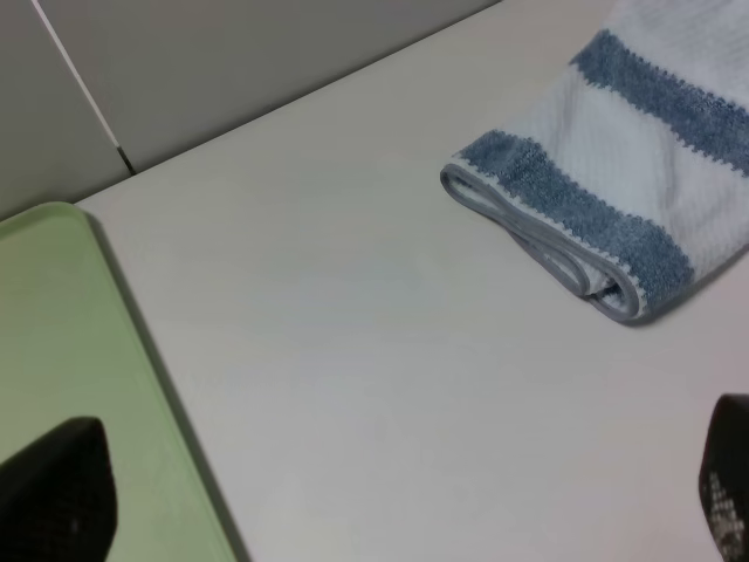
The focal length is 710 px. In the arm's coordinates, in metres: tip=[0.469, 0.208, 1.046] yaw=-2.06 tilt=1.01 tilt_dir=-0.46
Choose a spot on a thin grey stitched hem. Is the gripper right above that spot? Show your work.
Thin grey stitched hem: pixel (536, 237)
Where the gripper would land: below the image
Gap right in the image ≈ 0.091 m
Gap up in the image ≈ 0.252 m
Image right, in the arm's axes = (cos(yaw), sin(yaw)) = (cos(-2.06), sin(-2.06)) = (-0.470, -0.883)
Image up, in the arm's axes = (-sin(yaw), cos(yaw)) = (0.883, -0.470)
Move = gap right · image right + gap up · image up = 0.091 · (-0.470, -0.883) + 0.252 · (0.883, -0.470) = (0.180, -0.199) m
New position = tip + move = (0.469, 0.208) + (0.180, -0.199) = (0.649, 0.009) m
Distance to move = √(0.180² + (-0.199)²) = 0.268 m
Lined up (within 0.02 m)? 0.268 ≥ 0.02, so no
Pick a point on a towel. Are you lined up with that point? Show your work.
Towel: pixel (617, 182)
Where the gripper would land: below the image
Gap right in the image ≈ 0.148 m
Gap up in the image ≈ 0.285 m
Image right, in the arm's axes = (cos(yaw), sin(yaw)) = (cos(-2.06), sin(-2.06)) = (-0.470, -0.883)
Image up, in the arm's axes = (-sin(yaw), cos(yaw)) = (0.883, -0.470)
Move = gap right · image right + gap up · image up = 0.148 · (-0.470, -0.883) + 0.285 · (0.883, -0.470) = (0.182, -0.265) m
New position = tip + move = (0.469, 0.208) + (0.182, -0.265) = (0.651, -0.057) m
Distance to move = √(0.182² + (-0.265)²) = 0.321 m
Lined up (within 0.02 m)? 0.321 ≥ 0.02, so no
